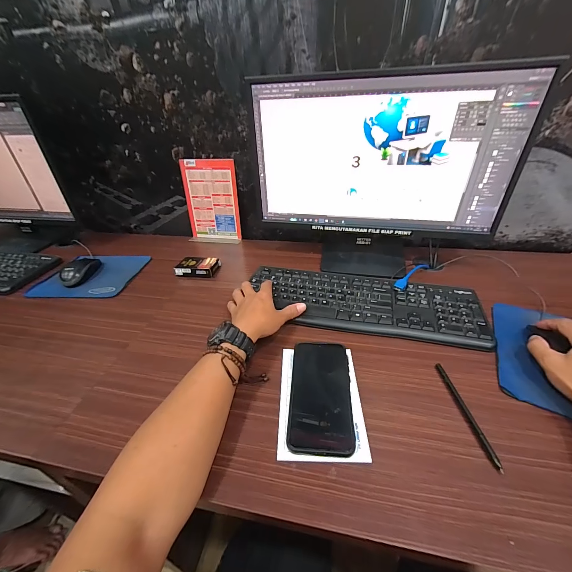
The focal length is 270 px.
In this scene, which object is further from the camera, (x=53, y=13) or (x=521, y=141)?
(x=53, y=13)

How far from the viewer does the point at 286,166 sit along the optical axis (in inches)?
23.06

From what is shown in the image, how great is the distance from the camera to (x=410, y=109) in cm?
47.6

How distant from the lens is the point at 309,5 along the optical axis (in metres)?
0.51

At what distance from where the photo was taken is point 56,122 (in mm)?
742

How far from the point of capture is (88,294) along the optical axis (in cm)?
59.9

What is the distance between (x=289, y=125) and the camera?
1.765 feet

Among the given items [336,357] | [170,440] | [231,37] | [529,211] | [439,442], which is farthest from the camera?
[529,211]

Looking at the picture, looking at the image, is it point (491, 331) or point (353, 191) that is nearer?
point (491, 331)

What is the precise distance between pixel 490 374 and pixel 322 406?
0.25m

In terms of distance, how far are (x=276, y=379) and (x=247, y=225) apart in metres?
0.51

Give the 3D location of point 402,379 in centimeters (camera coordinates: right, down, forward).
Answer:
(16.8, 13.5, 39.6)

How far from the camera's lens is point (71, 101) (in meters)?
0.70

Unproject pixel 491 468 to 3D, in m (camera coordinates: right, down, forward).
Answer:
(0.223, 0.198, 0.297)

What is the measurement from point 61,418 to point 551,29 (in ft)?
3.21

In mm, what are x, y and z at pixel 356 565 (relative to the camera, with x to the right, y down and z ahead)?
(191, 761, 746)

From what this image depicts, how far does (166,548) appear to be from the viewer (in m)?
0.25

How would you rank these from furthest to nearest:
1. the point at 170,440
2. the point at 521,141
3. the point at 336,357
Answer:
the point at 521,141
the point at 336,357
the point at 170,440

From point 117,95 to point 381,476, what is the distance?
3.029 ft

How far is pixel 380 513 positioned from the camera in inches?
10.82

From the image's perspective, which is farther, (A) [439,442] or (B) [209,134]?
(B) [209,134]

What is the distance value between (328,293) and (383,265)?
17.7 cm

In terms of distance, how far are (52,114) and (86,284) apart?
1.633 feet
